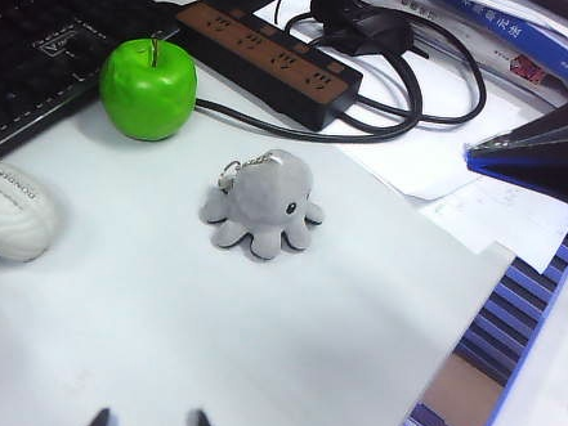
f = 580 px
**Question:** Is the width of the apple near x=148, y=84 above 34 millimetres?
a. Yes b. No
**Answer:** a. Yes

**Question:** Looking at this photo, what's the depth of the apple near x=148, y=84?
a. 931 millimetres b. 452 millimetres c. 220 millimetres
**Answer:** b. 452 millimetres

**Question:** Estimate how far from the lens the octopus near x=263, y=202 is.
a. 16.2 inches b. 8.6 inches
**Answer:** a. 16.2 inches

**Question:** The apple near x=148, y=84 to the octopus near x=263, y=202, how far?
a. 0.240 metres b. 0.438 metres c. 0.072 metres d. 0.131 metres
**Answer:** d. 0.131 metres

